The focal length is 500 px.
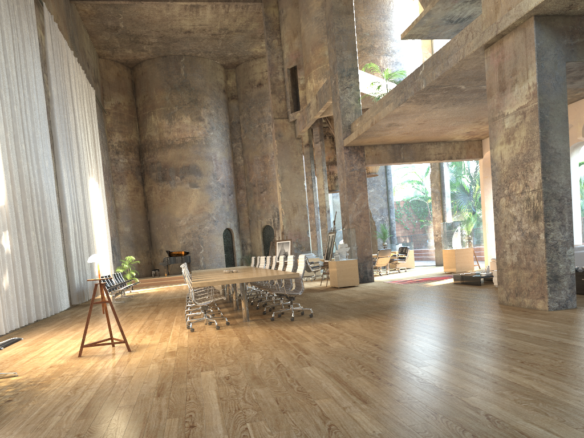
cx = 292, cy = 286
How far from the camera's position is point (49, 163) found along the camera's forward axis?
43.0 feet

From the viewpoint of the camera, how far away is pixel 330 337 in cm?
620

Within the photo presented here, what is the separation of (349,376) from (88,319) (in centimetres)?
377

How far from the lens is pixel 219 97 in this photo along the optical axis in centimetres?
2717

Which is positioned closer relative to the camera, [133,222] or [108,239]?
[108,239]

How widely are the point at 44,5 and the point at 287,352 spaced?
14.1 metres

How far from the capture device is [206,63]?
26.4m

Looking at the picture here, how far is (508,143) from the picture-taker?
7.21m

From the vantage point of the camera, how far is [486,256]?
15123mm

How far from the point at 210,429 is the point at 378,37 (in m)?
16.7

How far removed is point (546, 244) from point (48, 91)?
13906 millimetres

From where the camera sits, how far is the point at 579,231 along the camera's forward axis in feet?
113

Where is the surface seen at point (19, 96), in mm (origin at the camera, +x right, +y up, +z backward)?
(-6035, 4226, -11107)

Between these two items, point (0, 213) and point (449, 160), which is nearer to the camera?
point (0, 213)

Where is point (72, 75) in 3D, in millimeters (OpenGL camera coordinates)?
(-7543, 7265, -17240)

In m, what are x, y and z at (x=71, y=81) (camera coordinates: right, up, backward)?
(-7.37, 6.83, -16.71)

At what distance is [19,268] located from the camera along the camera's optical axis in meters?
9.92

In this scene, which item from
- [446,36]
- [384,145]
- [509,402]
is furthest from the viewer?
[384,145]

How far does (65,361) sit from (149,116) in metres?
23.0

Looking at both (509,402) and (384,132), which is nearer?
(509,402)

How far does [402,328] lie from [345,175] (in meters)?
8.46

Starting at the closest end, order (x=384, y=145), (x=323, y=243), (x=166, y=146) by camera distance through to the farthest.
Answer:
(x=384, y=145), (x=323, y=243), (x=166, y=146)

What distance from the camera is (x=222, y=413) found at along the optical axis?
3.57m
